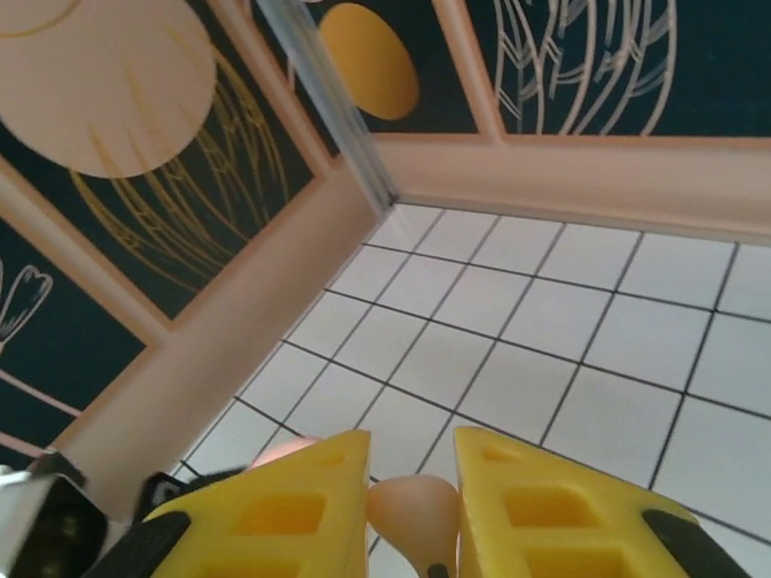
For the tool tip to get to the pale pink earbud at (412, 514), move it 0.0 cm left, 0.7 cm down and 0.6 cm back.
